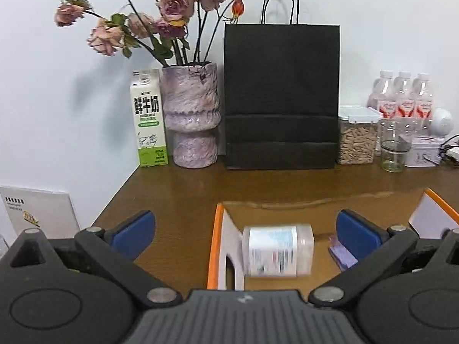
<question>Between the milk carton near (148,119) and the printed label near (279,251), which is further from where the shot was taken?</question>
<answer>The milk carton is the more distant one.</answer>
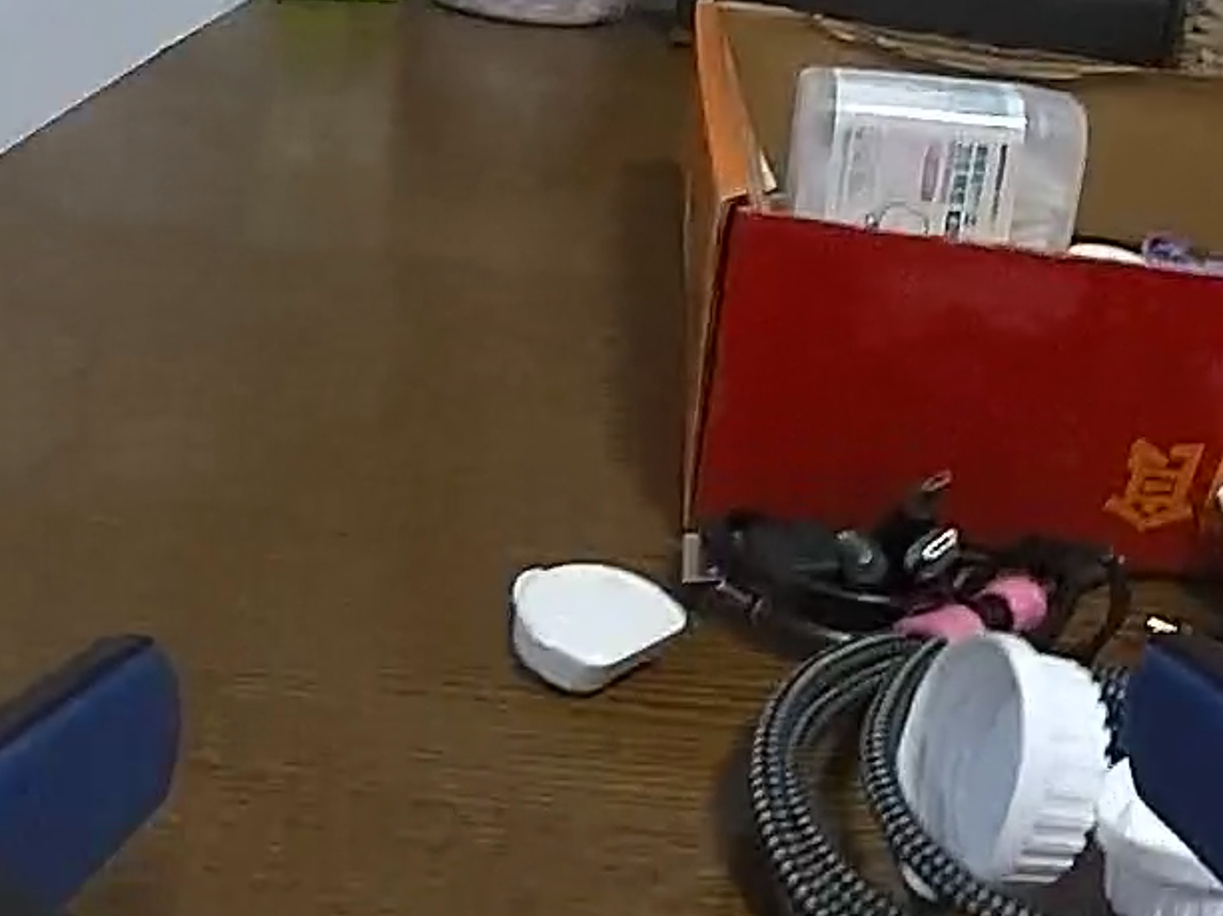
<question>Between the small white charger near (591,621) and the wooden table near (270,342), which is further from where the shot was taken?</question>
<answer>The wooden table is the more distant one.</answer>
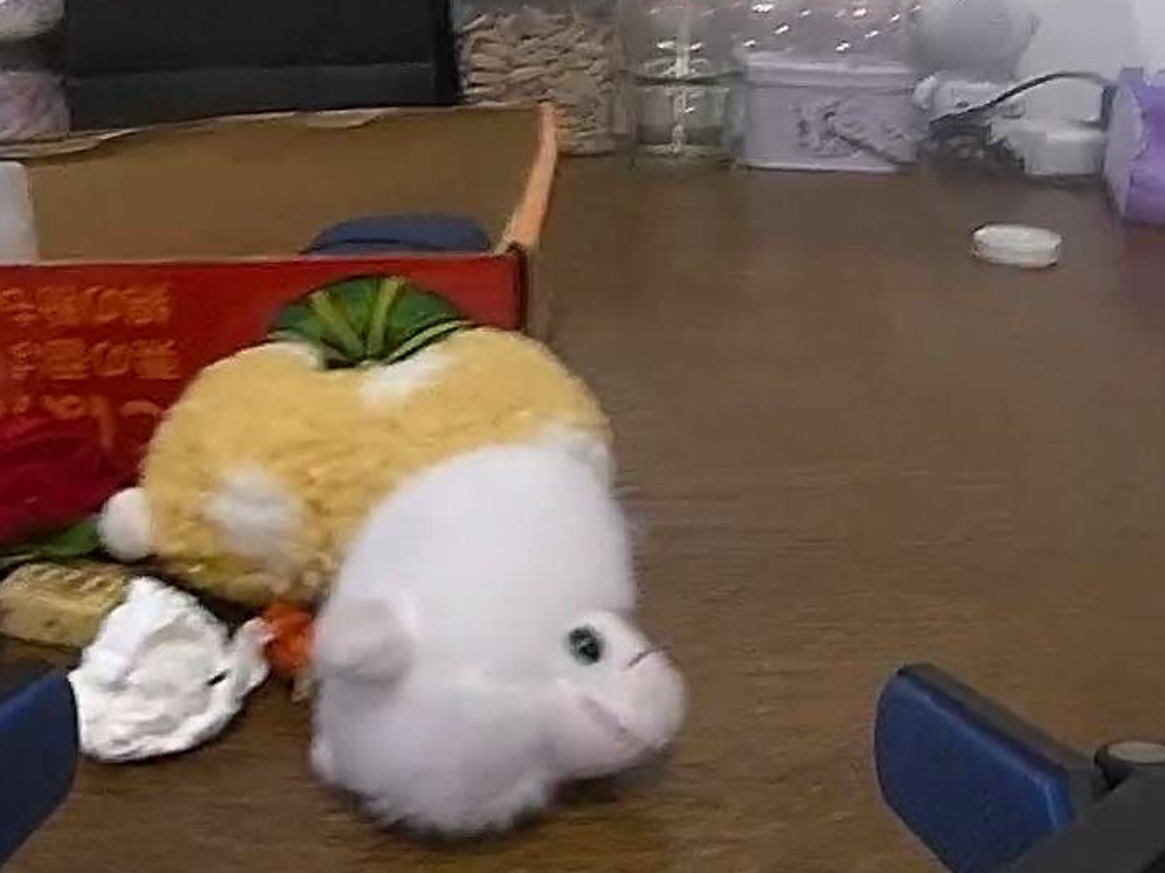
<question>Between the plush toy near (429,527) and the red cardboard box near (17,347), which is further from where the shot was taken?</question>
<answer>The red cardboard box is the more distant one.</answer>
